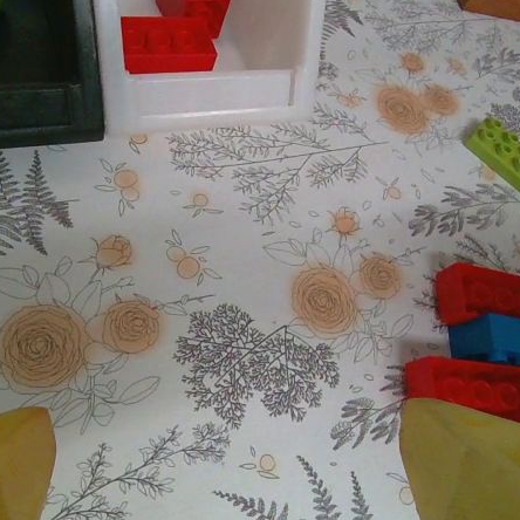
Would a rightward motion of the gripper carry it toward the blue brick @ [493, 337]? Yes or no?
yes
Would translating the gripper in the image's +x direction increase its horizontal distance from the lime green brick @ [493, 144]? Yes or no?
no
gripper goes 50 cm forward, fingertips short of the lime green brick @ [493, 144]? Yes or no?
no
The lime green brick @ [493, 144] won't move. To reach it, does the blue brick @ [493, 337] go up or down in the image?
up
